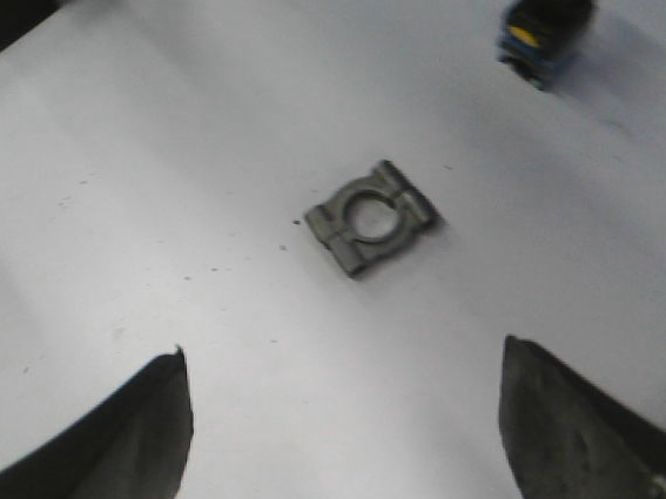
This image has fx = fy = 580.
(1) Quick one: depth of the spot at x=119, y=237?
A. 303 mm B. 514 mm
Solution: A.
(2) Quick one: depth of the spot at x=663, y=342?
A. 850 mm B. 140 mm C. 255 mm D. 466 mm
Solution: C.
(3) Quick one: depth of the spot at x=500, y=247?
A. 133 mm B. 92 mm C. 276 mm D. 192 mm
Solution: C.
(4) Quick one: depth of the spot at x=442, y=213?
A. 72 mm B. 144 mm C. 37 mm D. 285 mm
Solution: D.
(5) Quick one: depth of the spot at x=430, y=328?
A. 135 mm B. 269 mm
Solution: B.
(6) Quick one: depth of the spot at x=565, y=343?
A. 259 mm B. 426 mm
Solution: A.
